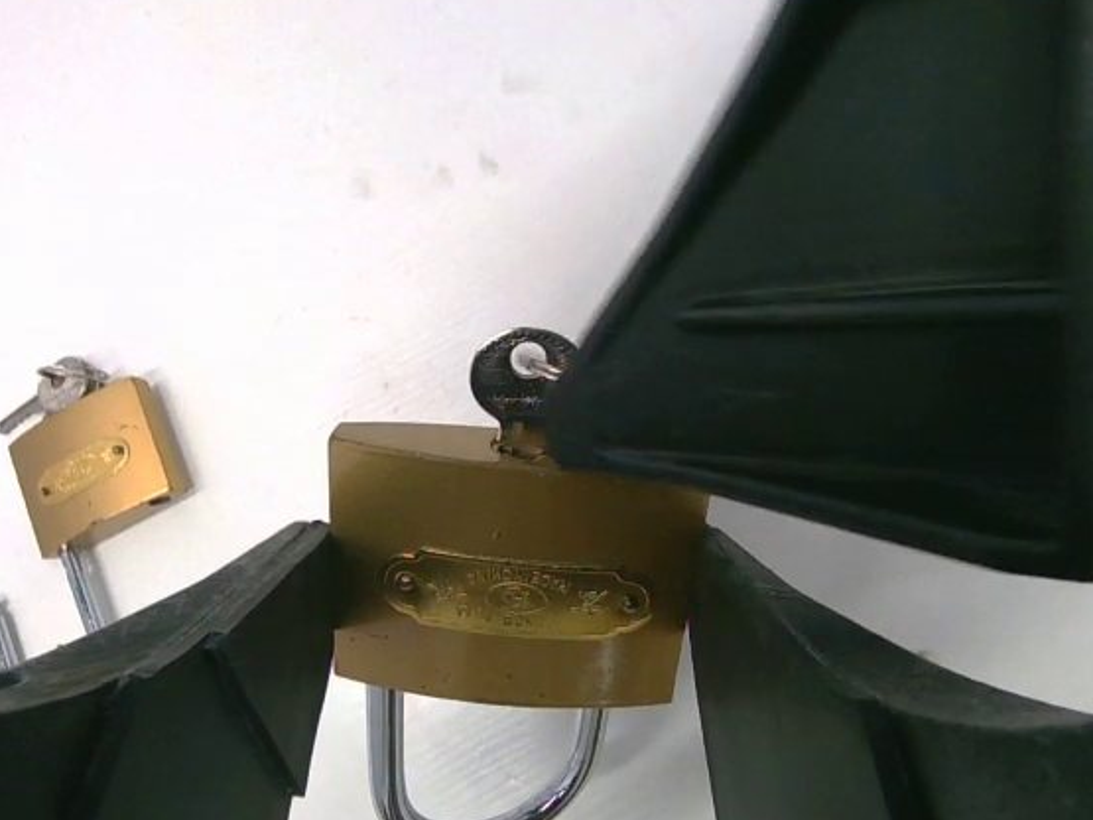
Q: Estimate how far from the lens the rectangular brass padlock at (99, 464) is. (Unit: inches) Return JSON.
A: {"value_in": 10.4}
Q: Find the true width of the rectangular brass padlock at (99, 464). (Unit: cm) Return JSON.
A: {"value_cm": 5.7}
